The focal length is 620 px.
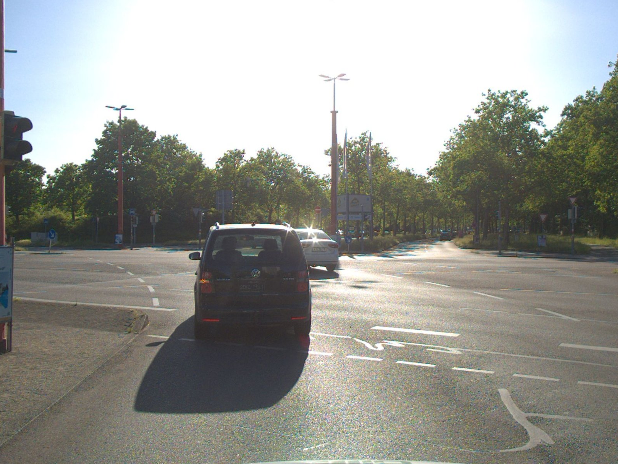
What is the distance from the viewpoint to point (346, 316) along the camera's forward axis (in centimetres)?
1133

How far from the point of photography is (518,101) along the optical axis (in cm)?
5613

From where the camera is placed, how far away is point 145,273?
22183mm

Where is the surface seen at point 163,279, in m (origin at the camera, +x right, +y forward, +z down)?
(-4.51, 19.57, 1.41)

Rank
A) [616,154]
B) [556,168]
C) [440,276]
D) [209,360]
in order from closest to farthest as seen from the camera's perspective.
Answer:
1. [209,360]
2. [440,276]
3. [616,154]
4. [556,168]

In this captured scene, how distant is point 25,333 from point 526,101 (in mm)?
54393

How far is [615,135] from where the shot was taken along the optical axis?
53999 millimetres

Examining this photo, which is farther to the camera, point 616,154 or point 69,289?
point 616,154

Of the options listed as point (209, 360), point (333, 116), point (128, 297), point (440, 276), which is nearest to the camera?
point (209, 360)

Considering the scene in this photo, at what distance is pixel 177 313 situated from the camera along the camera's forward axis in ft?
38.6

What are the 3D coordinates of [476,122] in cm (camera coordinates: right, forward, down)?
(1551, 5718, -962)

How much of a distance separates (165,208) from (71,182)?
11199mm

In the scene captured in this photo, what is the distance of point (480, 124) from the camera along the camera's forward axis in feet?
188

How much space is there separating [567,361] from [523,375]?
101cm

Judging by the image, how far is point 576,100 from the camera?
69082mm

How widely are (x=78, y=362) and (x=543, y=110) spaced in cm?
5641

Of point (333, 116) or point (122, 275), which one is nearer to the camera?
point (122, 275)

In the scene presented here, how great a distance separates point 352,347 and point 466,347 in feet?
5.09

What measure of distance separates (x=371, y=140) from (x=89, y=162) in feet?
117

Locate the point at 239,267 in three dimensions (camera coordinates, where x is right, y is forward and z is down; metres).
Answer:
(-0.91, 8.29, 0.45)

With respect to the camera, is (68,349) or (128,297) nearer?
(68,349)

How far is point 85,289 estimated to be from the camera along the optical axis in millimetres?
16611

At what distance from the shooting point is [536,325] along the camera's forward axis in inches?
403
